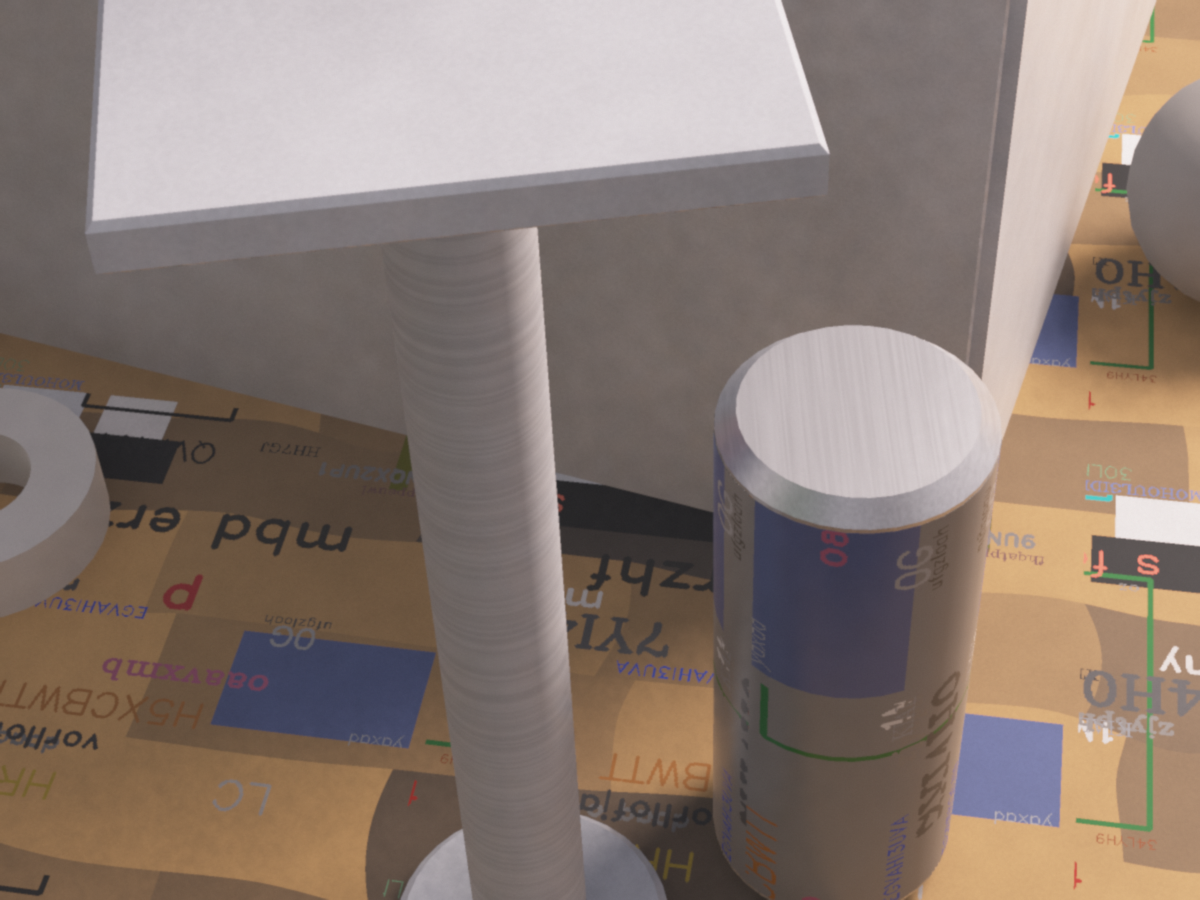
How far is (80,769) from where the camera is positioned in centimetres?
52.3

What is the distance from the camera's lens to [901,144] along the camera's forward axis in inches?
18.45

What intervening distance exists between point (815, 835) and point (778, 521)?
9.3 cm

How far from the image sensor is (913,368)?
41.5cm

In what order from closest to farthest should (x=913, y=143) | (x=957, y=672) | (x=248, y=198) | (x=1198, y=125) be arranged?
1. (x=248, y=198)
2. (x=957, y=672)
3. (x=913, y=143)
4. (x=1198, y=125)

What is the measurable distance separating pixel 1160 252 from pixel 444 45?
366mm

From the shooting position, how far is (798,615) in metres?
0.414

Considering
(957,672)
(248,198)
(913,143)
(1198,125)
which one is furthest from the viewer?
(1198,125)

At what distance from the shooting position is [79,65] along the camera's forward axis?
54.3cm

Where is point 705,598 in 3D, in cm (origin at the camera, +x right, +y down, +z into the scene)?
(2.6, 3.7, 55.3)

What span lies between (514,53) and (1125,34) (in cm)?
41.9

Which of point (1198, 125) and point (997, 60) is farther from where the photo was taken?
point (1198, 125)

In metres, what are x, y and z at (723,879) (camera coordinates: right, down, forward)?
(0.028, 0.096, 0.496)

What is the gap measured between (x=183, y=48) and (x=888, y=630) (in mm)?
194

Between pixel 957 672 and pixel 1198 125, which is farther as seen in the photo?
pixel 1198 125

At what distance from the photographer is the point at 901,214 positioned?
18.97 inches

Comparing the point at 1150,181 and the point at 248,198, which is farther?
the point at 1150,181

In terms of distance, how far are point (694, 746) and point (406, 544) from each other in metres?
0.097

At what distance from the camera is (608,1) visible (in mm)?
278

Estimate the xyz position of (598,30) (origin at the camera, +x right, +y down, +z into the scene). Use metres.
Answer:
(0.000, -0.052, 0.273)

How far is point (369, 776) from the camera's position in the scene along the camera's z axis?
1.702 ft

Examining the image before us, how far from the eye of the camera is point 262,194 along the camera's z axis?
0.254m

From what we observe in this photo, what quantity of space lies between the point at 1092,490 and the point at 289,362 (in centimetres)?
21.4
